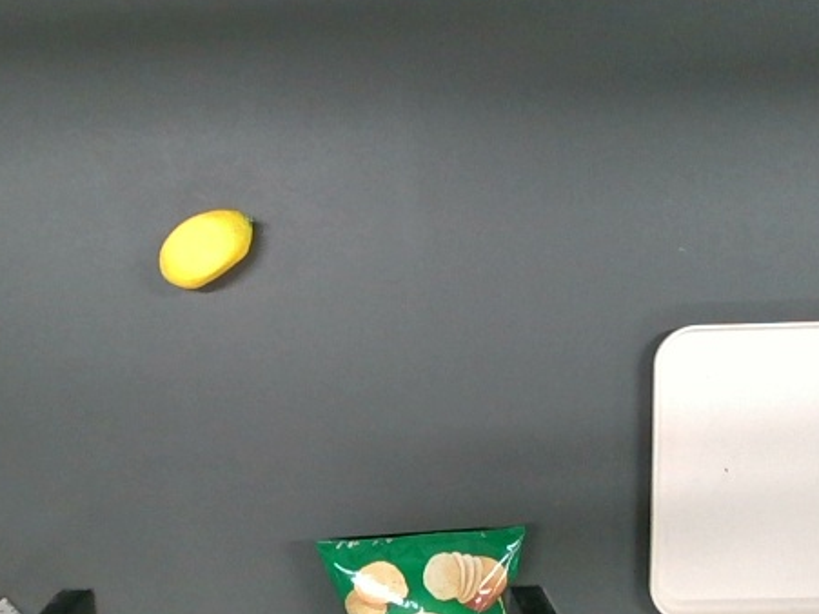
Input: Would a small move of the gripper to the camera's right take it farther from the lemon?
Output: Yes
Input: Seen from the camera, would moving leftward make the gripper's sideways miss of the lemon worse?
Output: No
